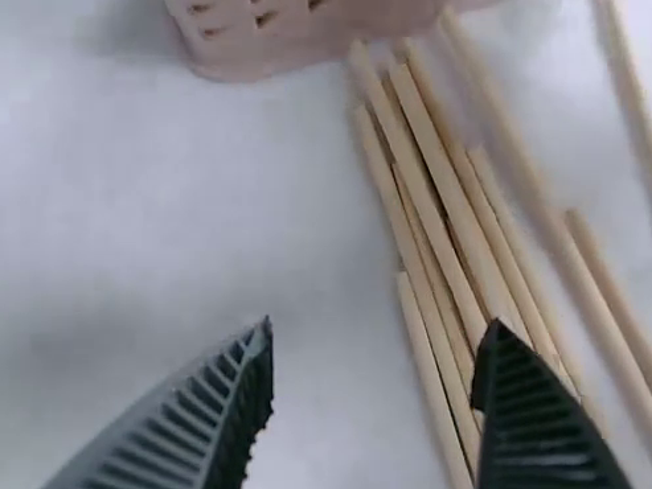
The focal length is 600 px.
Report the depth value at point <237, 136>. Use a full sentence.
The estimated depth of point <237, 136> from the camera is 0.220m.

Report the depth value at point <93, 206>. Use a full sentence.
The estimated depth of point <93, 206> from the camera is 0.222m.

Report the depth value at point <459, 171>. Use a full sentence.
The estimated depth of point <459, 171> from the camera is 0.214m.

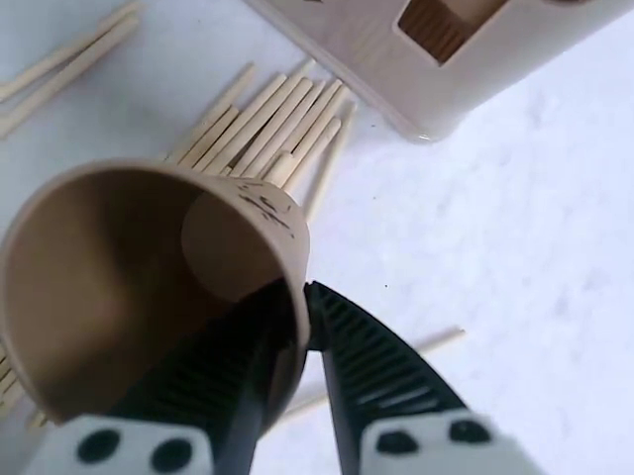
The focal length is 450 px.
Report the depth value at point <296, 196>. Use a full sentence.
The estimated depth of point <296, 196> from the camera is 0.202m.

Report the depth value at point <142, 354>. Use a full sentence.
The estimated depth of point <142, 354> from the camera is 0.141m.

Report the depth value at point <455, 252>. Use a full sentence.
The estimated depth of point <455, 252> from the camera is 0.212m.

